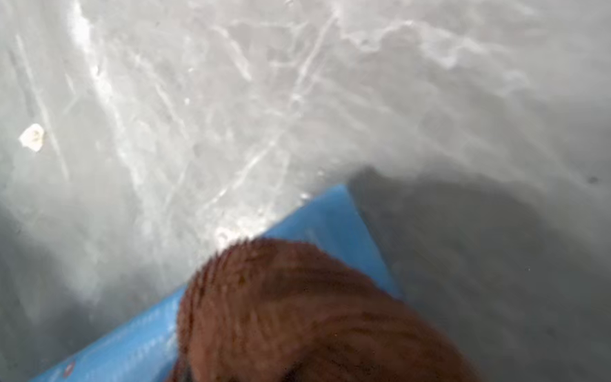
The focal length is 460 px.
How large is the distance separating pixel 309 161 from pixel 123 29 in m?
0.07

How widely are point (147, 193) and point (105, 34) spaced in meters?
0.05

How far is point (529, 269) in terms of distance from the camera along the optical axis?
0.295 feet

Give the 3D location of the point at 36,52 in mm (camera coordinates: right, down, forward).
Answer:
(-91, -43, 138)

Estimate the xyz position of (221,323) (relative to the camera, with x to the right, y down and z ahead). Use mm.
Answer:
(-15, 20, 82)

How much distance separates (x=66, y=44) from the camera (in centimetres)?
13.2

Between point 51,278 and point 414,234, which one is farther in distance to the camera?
point 51,278

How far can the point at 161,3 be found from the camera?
11.6 centimetres

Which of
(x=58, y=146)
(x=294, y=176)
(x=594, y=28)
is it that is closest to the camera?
(x=594, y=28)

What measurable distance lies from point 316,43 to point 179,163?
0.05 m

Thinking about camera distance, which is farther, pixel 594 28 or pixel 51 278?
pixel 51 278

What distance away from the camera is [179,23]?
0.11 metres

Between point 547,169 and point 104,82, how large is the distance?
4.29 inches

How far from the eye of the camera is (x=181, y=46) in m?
0.12

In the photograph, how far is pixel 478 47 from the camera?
8.8cm

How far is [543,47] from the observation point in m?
0.08

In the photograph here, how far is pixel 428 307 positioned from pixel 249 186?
0.04 m

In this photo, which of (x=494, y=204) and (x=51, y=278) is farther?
(x=51, y=278)

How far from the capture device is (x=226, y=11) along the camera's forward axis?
0.11 metres

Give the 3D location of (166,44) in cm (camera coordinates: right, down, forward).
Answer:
(-3.7, -3.7, 11.7)

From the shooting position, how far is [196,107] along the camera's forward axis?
115 mm

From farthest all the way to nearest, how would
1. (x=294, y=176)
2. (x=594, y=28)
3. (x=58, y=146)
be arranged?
(x=58, y=146)
(x=294, y=176)
(x=594, y=28)

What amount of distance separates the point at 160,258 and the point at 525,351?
0.268 ft
